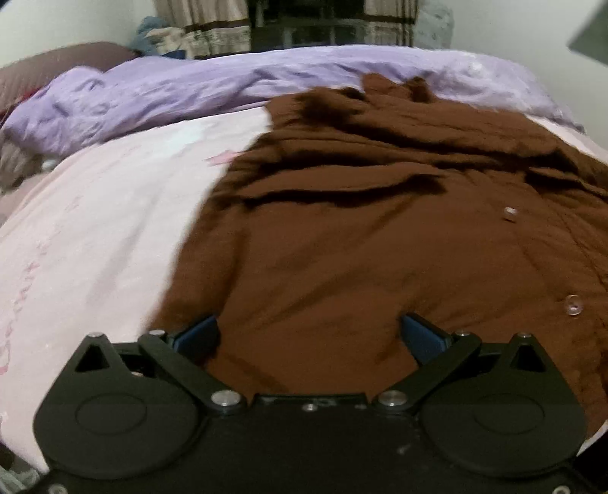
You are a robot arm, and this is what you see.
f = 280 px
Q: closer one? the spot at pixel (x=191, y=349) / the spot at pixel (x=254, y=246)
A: The spot at pixel (x=191, y=349)
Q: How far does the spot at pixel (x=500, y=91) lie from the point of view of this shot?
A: 51.1 centimetres
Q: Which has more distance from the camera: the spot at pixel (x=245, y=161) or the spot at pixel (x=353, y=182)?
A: The spot at pixel (x=245, y=161)
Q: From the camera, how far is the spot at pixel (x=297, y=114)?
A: 27.5 centimetres
